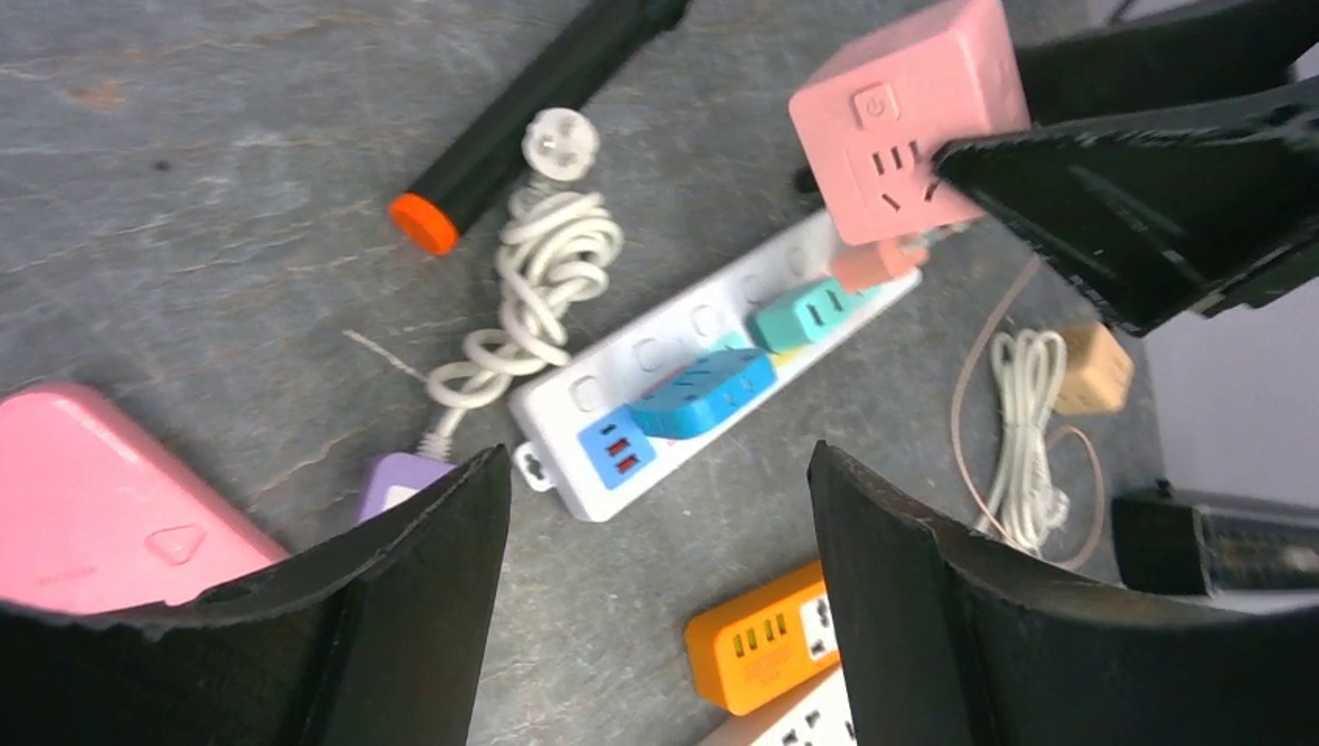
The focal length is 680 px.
Working up from the photo's lower edge, would the pink cube socket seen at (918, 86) be met sooner than the orange power strip?
no
To bring the white plug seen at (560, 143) horizontally closer to the pink cube socket, is moving it leftward in the image the wrong way?
yes
After img = np.fliplr(img), which side of the white plug is the orange power strip on, left or right?
left
Compared with the spot now at the image centre, does the pink cube socket slip out of the picture later or earlier when the camera turns right?
later
If rows were numbered upward starting from the bottom edge, which of the pink cube socket or the orange power strip would be in a higher-numbered row?
the pink cube socket
